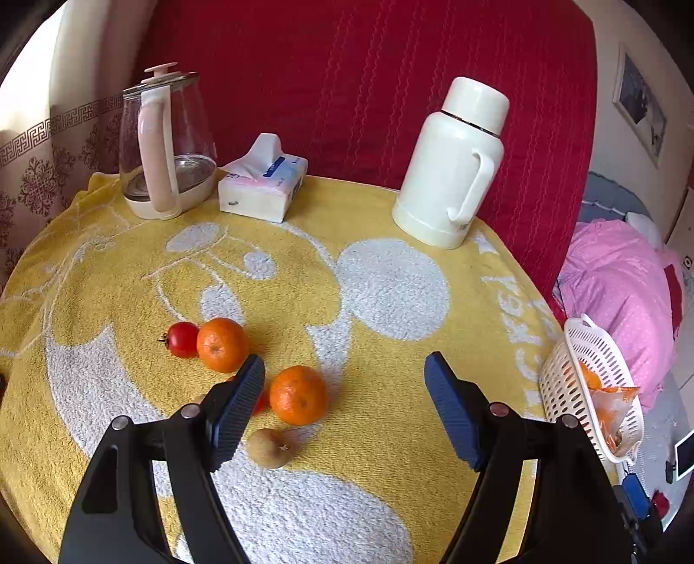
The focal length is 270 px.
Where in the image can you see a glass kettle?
[165, 143]

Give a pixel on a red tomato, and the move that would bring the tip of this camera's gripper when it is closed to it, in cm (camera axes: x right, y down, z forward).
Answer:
[182, 339], offset (-11.9, 0.4, 3.7)

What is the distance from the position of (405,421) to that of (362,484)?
60 millimetres

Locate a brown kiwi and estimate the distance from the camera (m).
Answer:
(270,442), 0.134 m

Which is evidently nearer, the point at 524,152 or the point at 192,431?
the point at 192,431

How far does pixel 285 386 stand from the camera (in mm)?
153

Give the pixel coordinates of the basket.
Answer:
(585, 382)

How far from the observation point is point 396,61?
547 mm

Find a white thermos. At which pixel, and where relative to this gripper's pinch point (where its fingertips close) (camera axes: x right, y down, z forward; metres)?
(451, 160), offset (0.135, -0.192, 0.160)

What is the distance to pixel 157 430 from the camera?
0.06 m

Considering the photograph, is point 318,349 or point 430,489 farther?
point 318,349

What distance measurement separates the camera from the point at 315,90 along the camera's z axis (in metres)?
0.58

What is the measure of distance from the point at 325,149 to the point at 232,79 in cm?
35.7

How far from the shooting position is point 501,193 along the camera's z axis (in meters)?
0.75

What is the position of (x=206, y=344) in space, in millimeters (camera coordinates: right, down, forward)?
(-94, 40, 162)

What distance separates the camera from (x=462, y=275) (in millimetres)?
328

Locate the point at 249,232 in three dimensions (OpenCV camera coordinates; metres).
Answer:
(-0.113, -0.064, 0.300)

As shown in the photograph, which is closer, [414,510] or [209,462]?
[209,462]

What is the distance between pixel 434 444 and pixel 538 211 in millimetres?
973

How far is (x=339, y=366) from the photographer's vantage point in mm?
207

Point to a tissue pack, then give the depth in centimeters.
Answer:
(262,184), 29.8 centimeters

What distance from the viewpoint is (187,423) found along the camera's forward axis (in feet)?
0.21

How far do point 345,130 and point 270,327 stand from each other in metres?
0.63
